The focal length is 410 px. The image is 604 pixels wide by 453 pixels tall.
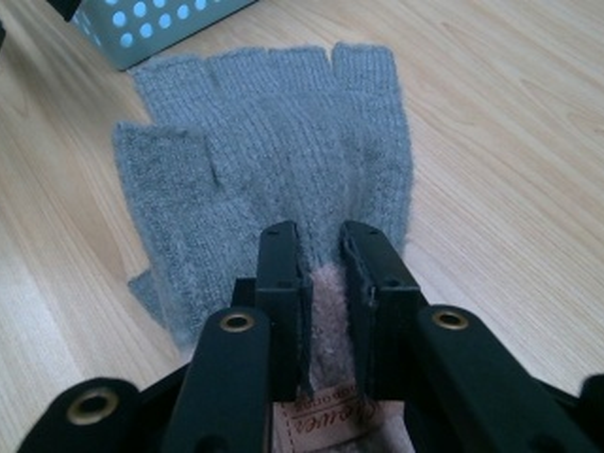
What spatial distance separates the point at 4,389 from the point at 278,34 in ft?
0.922

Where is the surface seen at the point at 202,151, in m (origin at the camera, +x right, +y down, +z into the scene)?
(-0.028, -0.021, 0.113)

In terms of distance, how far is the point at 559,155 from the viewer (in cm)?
26.8

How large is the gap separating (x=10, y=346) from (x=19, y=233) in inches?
2.52

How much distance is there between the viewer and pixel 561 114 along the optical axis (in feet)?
0.933

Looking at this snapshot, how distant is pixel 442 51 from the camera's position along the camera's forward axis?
1.014ft

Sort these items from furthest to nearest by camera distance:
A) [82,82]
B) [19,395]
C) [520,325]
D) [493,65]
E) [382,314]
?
[493,65]
[82,82]
[520,325]
[19,395]
[382,314]

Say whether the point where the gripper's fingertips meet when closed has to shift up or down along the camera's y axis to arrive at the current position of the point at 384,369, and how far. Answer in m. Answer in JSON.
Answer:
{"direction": "down", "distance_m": 0.020}

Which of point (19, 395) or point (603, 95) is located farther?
point (603, 95)

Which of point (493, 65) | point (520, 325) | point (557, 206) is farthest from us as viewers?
point (493, 65)

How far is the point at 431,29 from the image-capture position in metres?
0.320

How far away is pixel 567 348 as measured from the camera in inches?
8.31

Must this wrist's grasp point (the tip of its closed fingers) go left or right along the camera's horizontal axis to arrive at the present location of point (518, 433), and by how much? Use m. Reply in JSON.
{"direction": "right", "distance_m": 0.020}

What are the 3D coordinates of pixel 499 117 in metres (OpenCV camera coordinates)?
(0.132, -0.073, 0.280)

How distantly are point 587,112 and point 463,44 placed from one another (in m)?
0.098

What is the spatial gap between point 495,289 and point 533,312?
0.021 m

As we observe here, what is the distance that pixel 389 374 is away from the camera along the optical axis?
0.249ft

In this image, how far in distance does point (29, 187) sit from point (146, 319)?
114mm

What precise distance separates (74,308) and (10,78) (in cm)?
18.4

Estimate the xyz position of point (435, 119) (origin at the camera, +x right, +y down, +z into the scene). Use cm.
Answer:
(8.8, -7.1, 27.7)

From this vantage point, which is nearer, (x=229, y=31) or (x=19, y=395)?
(x=19, y=395)

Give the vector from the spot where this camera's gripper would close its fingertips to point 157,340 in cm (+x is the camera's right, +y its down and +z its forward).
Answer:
(-7.5, 5.0, 8.7)

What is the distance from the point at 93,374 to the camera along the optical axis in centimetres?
19.1

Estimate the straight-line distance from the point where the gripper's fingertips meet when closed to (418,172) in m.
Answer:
0.163

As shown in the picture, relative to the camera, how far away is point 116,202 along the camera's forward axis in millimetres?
234

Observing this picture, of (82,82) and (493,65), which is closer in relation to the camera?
(82,82)

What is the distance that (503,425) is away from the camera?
1.88 inches
